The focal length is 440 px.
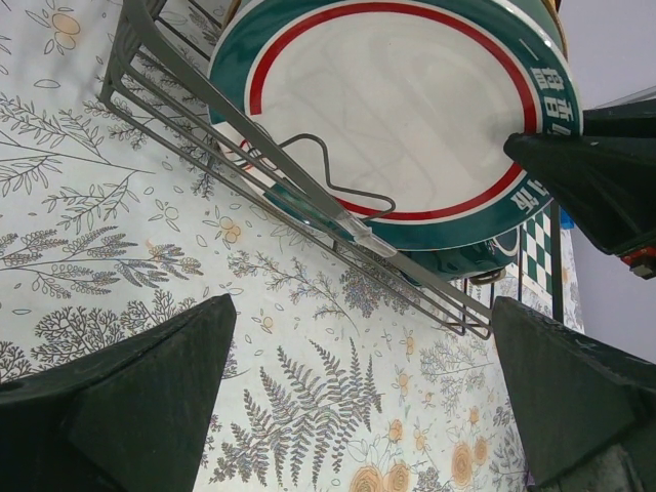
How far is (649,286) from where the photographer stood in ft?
2.489

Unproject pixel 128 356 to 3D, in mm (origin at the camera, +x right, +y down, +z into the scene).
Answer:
(-41, 23, 94)

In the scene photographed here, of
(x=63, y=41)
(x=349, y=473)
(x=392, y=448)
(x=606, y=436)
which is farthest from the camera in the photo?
(x=392, y=448)

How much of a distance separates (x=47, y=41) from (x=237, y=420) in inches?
9.28

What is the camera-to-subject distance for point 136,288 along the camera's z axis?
25.0 centimetres

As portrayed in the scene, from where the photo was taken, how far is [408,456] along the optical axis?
37.9 cm

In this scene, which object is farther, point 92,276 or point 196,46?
point 196,46

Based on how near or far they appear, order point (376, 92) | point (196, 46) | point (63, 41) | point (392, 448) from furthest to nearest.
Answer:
point (392, 448)
point (196, 46)
point (63, 41)
point (376, 92)

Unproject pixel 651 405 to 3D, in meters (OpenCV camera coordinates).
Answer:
(0.049, 0.024, 0.062)

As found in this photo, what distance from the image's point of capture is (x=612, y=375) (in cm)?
7.5

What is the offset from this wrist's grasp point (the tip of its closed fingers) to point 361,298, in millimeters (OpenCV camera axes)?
(18, 25, 227)

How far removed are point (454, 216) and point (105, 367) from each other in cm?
23.7

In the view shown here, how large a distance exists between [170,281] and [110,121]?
96 millimetres

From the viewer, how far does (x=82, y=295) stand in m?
0.232

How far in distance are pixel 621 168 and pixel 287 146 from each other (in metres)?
0.173

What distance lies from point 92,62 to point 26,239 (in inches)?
4.21

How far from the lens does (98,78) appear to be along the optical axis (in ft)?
0.847

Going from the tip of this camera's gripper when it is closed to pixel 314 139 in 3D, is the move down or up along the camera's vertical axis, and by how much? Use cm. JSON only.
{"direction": "up", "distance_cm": 7.8}

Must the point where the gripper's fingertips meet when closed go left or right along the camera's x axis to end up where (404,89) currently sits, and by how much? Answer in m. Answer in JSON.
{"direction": "right", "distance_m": 0.027}

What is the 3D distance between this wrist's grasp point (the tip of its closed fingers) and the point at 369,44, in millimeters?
123

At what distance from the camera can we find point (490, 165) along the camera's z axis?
0.245m

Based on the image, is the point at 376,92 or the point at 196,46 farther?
the point at 196,46

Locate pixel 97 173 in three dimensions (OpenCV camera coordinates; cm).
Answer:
(-12.3, -3.9, 24.8)

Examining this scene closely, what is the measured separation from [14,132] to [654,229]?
309mm

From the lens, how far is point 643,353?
747 mm

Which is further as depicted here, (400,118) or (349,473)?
(349,473)

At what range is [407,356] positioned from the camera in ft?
1.327
